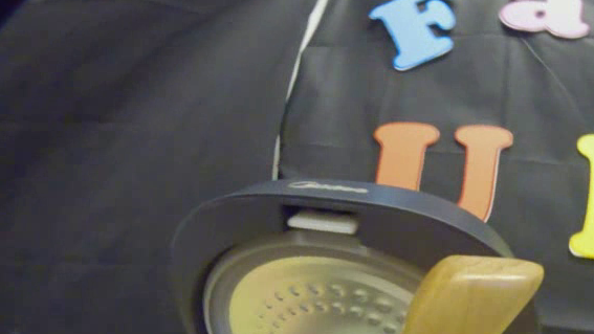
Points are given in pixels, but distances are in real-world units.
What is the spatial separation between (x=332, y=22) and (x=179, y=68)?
461 millimetres

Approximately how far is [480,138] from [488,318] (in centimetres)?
64.1

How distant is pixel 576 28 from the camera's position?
54.0 cm

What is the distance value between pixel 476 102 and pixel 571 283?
47.7 centimetres

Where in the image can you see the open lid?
[312,323]

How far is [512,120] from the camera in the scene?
58.3 centimetres

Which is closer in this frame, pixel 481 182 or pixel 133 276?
pixel 481 182

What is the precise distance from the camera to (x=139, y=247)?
680mm

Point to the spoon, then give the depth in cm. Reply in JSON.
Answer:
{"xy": [458, 323], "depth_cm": 6.8}

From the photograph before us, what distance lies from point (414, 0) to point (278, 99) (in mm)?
485

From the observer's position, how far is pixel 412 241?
12.5cm

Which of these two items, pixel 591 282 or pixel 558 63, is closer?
pixel 591 282

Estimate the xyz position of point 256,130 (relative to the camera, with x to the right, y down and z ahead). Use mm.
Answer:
(-100, -100, 791)

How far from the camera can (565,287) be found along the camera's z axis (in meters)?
0.432

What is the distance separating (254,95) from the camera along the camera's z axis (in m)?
0.765

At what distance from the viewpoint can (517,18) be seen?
62.8 cm

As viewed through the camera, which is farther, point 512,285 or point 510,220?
point 510,220

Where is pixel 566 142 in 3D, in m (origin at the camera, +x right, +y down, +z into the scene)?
(0.517, -0.090, 0.513)

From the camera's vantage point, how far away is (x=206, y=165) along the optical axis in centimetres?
71.0
